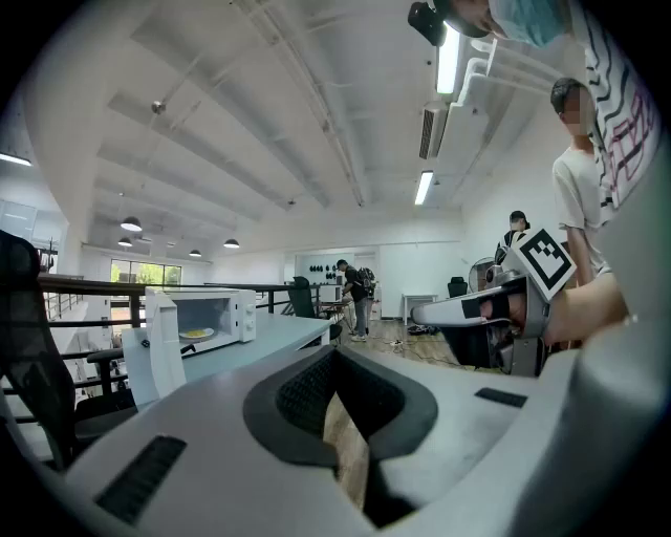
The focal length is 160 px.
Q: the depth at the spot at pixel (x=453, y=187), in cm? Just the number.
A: 313.5
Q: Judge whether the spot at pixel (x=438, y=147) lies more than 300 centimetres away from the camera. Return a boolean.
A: False
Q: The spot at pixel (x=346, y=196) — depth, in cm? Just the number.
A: 453.2
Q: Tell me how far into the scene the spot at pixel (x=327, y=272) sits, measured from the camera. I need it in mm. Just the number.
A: 5605
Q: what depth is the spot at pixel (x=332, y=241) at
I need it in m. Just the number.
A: 5.085
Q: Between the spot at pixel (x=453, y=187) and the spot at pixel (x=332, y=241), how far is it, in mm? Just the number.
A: 3761
